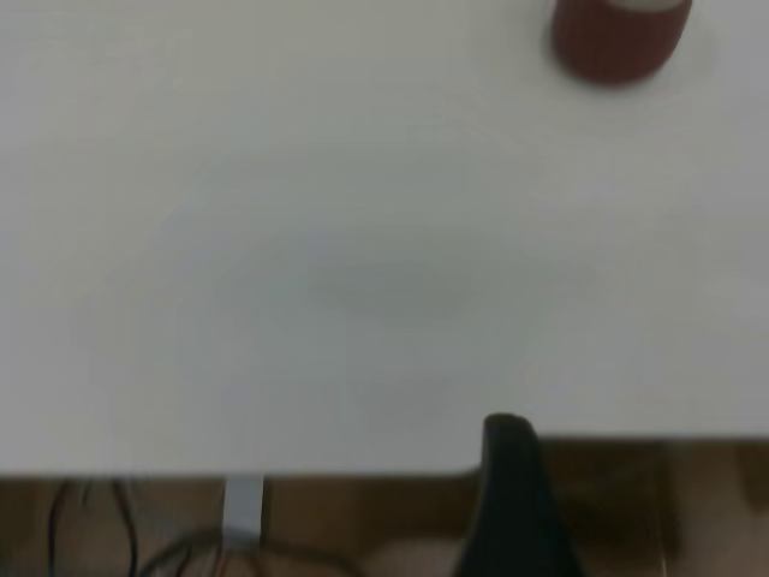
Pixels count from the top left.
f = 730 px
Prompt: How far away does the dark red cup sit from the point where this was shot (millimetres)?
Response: Depth: 503mm.

